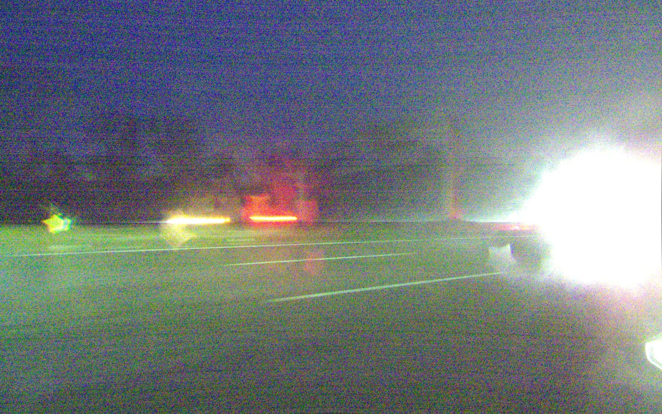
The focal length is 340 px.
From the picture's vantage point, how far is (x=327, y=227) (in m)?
16.0

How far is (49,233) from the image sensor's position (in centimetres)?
1079

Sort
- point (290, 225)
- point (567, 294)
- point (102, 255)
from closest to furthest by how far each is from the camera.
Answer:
point (567, 294) < point (102, 255) < point (290, 225)

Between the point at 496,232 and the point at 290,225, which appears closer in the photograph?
the point at 290,225

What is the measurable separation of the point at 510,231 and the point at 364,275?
1908cm

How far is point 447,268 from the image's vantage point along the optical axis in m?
8.40

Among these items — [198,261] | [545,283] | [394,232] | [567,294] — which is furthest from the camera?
[394,232]

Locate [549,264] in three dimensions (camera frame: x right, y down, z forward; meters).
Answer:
(6.12, 1.50, 9.61)

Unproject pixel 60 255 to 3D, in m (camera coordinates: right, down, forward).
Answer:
(-7.46, 1.20, 9.26)

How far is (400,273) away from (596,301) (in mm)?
3580

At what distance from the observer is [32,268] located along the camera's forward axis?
731cm

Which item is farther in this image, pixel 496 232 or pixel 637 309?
pixel 496 232

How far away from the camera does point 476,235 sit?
65.5 feet

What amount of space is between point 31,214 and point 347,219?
45.6 ft

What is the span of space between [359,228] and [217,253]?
8082 mm

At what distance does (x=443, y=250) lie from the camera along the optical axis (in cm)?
1206

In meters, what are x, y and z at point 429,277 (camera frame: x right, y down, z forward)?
(2.08, 1.41, 7.33)

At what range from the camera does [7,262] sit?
27.1ft

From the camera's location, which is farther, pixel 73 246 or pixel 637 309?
pixel 73 246

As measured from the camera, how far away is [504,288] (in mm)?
6547

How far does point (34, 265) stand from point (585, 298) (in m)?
11.5

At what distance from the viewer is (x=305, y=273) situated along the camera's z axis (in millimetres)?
7765

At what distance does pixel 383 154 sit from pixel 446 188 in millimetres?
8637
